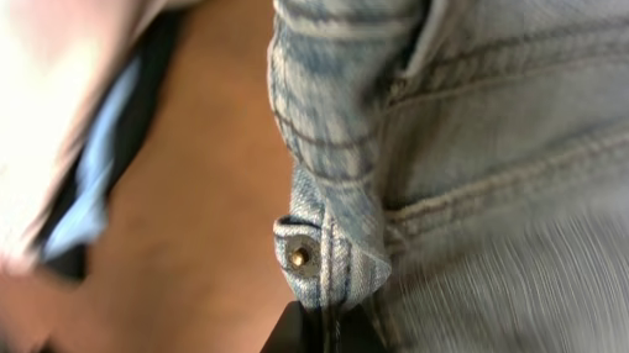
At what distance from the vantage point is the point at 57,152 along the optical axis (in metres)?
0.347

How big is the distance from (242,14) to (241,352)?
0.842 ft

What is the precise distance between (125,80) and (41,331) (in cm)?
31.6

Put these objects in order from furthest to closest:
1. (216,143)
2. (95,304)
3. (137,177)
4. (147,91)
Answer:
1. (95,304)
2. (137,177)
3. (147,91)
4. (216,143)

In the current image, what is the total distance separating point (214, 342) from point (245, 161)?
0.500 feet

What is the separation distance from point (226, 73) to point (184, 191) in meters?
0.103

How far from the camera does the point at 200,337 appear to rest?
0.333 metres

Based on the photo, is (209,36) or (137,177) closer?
(209,36)

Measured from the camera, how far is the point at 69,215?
375 millimetres

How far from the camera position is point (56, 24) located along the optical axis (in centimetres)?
32.9

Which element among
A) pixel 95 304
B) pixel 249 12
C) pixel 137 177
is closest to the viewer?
pixel 249 12

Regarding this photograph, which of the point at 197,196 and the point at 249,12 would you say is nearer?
the point at 249,12

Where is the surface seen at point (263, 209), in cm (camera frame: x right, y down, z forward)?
(-3.7, 2.4, 29.4)

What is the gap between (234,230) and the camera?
0.309 m

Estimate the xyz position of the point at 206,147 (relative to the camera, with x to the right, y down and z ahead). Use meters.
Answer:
(-0.084, -0.023, 0.316)

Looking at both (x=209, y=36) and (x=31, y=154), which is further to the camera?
(x=31, y=154)

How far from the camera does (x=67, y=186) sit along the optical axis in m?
0.367

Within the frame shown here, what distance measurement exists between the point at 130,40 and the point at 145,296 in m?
0.220

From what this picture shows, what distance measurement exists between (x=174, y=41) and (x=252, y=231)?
0.542 feet

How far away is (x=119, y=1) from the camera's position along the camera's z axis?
0.296 metres

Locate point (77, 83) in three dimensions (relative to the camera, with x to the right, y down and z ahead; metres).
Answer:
(-0.191, -0.075, 0.325)

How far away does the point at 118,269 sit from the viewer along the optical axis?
0.378m

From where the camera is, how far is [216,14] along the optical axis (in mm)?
303
